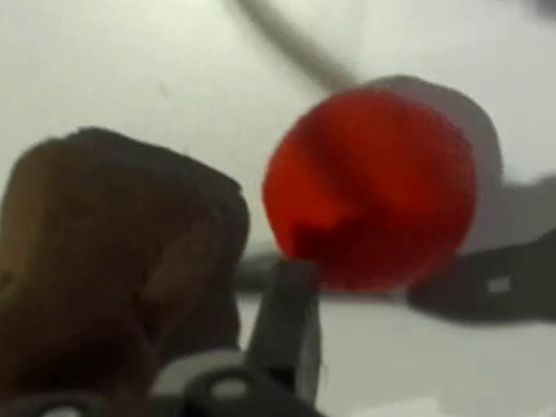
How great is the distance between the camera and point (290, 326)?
0.13m

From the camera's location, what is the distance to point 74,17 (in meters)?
0.23

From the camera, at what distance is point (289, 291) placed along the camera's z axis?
14.3cm

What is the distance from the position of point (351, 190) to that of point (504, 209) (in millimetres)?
58

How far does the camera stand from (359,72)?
220mm

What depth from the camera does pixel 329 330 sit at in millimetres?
241

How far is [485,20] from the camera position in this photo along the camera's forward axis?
211mm

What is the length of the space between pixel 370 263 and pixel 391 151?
2.3 centimetres

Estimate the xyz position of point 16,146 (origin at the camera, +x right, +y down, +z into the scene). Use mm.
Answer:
(-63, -15, 240)

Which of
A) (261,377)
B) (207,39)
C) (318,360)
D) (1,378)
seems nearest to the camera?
(261,377)

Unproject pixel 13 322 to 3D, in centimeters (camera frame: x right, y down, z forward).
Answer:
(-5.1, 2.2, 19.5)

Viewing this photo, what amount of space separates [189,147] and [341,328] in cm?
5.8

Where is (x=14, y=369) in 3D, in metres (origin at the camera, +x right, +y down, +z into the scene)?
(-0.050, 0.031, 0.193)

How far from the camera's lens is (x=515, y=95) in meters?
0.21

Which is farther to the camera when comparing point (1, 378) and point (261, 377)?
point (1, 378)

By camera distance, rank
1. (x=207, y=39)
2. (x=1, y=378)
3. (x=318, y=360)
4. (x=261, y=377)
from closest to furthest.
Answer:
(x=261, y=377)
(x=318, y=360)
(x=1, y=378)
(x=207, y=39)

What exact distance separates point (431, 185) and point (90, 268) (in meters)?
0.07

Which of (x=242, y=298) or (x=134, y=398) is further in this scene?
(x=242, y=298)

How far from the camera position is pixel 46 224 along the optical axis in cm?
20.6

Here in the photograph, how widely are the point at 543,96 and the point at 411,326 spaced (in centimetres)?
6.6

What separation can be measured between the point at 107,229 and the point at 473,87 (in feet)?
0.29

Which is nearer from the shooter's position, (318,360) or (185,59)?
(318,360)

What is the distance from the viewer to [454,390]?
240 millimetres
